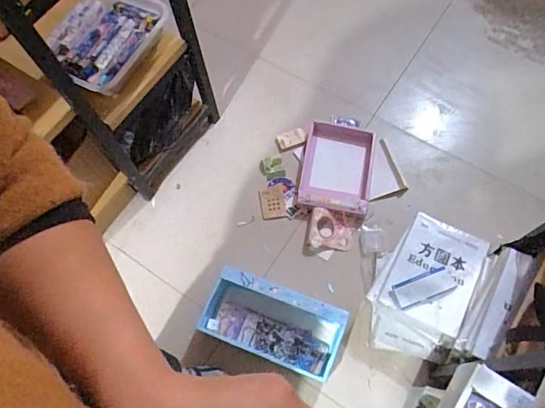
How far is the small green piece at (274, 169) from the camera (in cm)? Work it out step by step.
Endpoints: (260, 170), (284, 164)
True size ≈ 7.5 cm
Size in pixels = √((284 − 260)² + (170 − 164)²) = 25 px
Focal length ≈ 450 px
Depth = focal length × true size ÷ size in pixels = 450 × 7.5 ÷ 25 = 135.0 cm
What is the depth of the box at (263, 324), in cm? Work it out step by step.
Endpoints: (208, 297), (338, 348)
True size ≈ 35.2 cm
Size in pixels = √((338 − 208)² + (348 − 297)²) = 140 px
Depth = focal length × true size ÷ size in pixels = 450 × 35.2 ÷ 140 = 113.1 cm
